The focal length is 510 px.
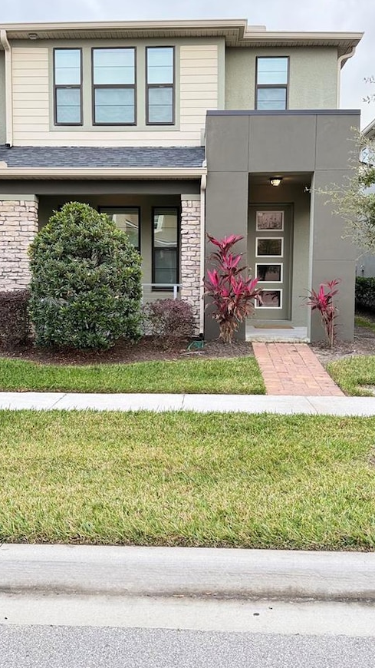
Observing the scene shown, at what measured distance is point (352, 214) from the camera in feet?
27.1

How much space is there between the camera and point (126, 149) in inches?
418

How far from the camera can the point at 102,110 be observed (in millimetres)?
10722

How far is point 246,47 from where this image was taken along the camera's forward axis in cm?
1089

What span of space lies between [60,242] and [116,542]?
18.8 ft

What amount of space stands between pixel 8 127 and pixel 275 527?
10.5 metres

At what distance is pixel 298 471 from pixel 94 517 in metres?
1.59

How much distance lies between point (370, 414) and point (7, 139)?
31.0 feet

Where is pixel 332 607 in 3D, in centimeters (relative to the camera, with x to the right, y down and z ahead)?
(73, 138, 269)

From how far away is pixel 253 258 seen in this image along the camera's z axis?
11.5 metres

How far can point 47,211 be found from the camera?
1125 cm

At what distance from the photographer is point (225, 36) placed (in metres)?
10.3

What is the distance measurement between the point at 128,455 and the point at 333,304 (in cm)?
627

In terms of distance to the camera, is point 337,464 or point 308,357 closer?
point 337,464

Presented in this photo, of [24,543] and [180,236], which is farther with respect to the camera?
[180,236]

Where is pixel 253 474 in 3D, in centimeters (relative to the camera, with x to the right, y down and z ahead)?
(49, 104, 387)

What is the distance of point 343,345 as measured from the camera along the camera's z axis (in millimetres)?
9254

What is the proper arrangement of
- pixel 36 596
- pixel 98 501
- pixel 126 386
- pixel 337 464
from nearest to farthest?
pixel 36 596
pixel 98 501
pixel 337 464
pixel 126 386

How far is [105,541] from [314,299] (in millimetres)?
6946

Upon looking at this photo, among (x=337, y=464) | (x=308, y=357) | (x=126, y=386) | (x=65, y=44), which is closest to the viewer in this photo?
(x=337, y=464)

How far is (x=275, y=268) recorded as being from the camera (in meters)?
11.5

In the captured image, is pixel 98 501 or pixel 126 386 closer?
pixel 98 501

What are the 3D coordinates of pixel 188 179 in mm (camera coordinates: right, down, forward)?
(14, -2922, 9444)
